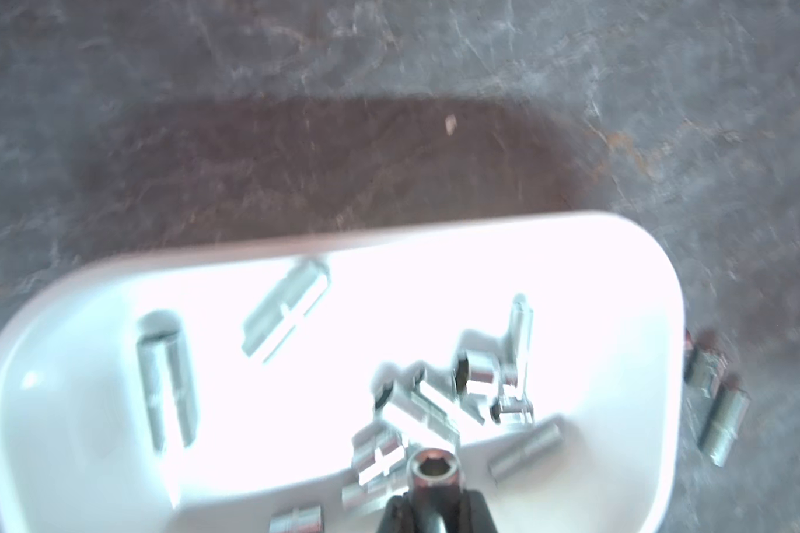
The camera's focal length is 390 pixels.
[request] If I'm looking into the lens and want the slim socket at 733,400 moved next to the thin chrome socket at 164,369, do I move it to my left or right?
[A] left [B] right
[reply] [B] right
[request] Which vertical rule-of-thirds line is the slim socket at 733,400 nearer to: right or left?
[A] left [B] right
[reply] [B] right
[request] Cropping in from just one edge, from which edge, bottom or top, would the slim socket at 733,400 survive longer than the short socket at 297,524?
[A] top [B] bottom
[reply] [B] bottom
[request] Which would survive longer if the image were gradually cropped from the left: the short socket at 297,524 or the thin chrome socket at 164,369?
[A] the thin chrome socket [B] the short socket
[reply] [B] the short socket
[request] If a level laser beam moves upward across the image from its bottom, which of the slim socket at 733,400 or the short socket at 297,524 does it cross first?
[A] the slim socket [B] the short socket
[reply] [B] the short socket
